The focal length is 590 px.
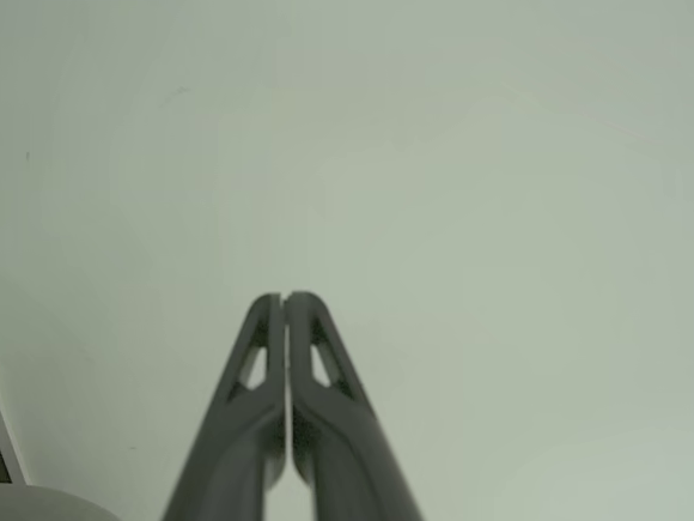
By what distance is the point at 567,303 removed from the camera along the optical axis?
30.27 inches

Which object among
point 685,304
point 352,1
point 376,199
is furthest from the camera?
point 685,304

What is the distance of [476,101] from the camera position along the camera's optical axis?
625 millimetres

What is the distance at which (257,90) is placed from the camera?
23.53 inches

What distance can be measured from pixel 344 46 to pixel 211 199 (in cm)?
22.0

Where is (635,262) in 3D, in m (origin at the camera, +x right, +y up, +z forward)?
(0.343, -0.003, 0.742)

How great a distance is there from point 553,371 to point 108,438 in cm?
64.8

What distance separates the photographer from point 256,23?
22.17 inches

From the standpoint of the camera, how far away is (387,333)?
775 millimetres

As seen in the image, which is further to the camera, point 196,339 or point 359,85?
point 196,339

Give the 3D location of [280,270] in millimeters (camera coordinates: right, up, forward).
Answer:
(-82, -12, 711)

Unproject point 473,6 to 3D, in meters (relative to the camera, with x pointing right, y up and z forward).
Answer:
(0.119, 0.243, 0.576)

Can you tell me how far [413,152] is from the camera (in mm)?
649

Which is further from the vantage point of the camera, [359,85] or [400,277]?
[400,277]

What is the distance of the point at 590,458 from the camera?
36.22 inches

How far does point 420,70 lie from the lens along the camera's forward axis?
0.603m

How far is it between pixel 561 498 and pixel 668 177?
544 millimetres

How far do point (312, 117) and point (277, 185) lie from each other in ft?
0.282

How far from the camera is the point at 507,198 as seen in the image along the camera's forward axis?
0.686m

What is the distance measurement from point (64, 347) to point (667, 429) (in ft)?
2.824

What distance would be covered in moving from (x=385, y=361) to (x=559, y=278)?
240mm

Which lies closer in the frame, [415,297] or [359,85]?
[359,85]

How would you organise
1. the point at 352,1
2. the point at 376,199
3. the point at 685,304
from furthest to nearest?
the point at 685,304 > the point at 376,199 > the point at 352,1
